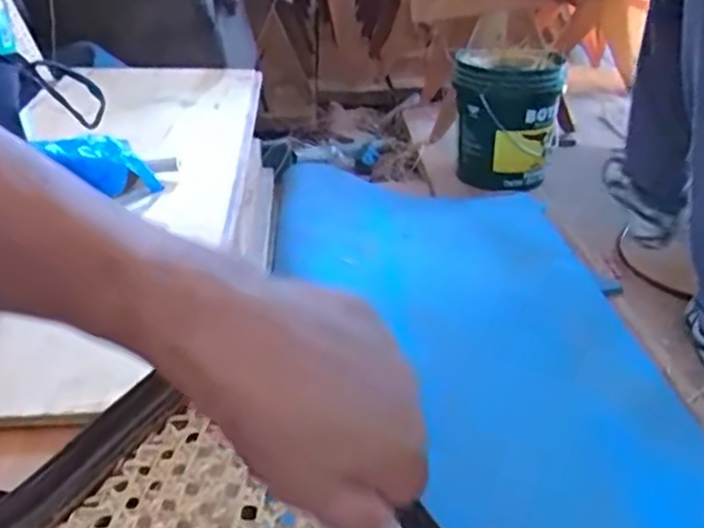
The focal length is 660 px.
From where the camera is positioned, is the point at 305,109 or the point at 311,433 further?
the point at 305,109

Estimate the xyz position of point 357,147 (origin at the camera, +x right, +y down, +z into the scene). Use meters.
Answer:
(0.019, -0.404, 2.304)

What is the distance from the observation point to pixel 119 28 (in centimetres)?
177.2

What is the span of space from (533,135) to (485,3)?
1.525 feet

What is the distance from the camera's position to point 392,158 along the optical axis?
2.22m

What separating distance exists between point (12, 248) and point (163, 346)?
59 mm

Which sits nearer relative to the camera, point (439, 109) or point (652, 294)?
point (652, 294)

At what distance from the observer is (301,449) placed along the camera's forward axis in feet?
0.76

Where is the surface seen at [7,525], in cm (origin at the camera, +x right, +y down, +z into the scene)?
(-17.0, 13.0, 33.5)

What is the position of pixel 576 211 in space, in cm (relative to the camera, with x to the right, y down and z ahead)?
(57.0, -13.4, 166.2)

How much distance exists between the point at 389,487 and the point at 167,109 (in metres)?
1.16

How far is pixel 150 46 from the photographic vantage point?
1765 millimetres

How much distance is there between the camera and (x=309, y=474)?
0.777ft

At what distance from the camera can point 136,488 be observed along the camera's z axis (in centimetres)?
35.3

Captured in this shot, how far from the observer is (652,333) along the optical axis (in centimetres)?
128.8

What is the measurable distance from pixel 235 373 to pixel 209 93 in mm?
1147

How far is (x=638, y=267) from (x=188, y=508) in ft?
4.30

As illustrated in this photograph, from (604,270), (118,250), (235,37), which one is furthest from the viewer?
(235,37)

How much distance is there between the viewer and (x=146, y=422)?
1.235 ft

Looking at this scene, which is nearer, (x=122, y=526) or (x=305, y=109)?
(x=122, y=526)

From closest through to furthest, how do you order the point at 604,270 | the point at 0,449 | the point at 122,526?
the point at 122,526 → the point at 0,449 → the point at 604,270

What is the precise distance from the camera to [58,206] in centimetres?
23.1

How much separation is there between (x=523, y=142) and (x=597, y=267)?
425mm
